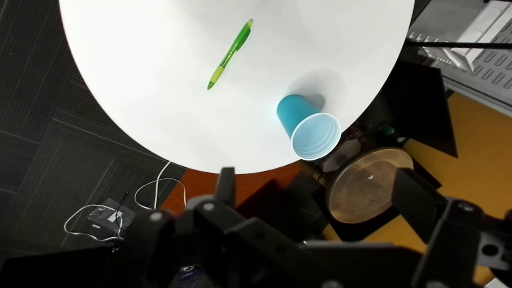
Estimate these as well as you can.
the cup located at (312, 126) how wide
1. 9 centimeters 2. 6 centimeters
Answer: 1.
Figure out the length of the cup located at (312, 126).
1. 21 centimeters 2. 13 centimeters 3. 5 centimeters 4. 8 centimeters
Answer: 2.
Need depth of the green pen located at (242, 36) from the camera.
1. 26 centimeters 2. 8 centimeters 3. 14 centimeters 4. 49 centimeters
Answer: 4.
